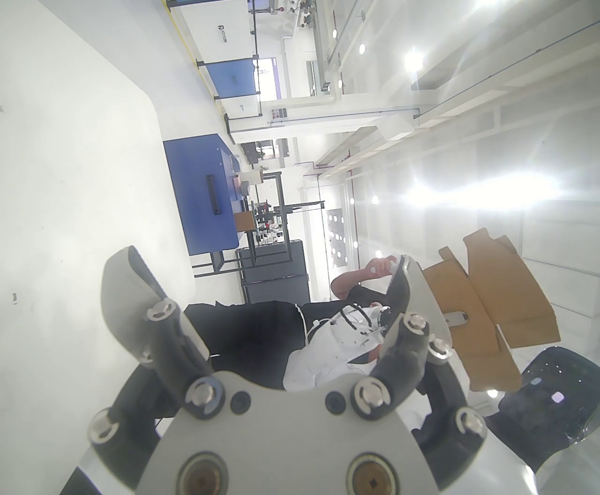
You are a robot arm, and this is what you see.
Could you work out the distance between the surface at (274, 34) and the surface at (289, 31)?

0.41 m

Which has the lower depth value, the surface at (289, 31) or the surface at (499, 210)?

the surface at (499, 210)

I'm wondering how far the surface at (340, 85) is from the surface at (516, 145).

4.36 m

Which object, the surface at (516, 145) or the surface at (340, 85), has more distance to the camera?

the surface at (340, 85)

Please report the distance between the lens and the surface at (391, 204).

6.98 m

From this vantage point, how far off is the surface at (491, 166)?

4.64 m

